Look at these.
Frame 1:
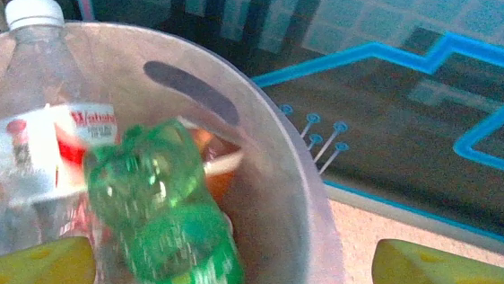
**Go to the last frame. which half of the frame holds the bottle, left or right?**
Left

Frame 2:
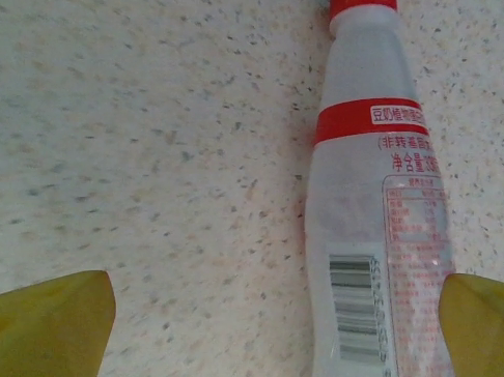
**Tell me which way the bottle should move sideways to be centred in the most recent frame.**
Left

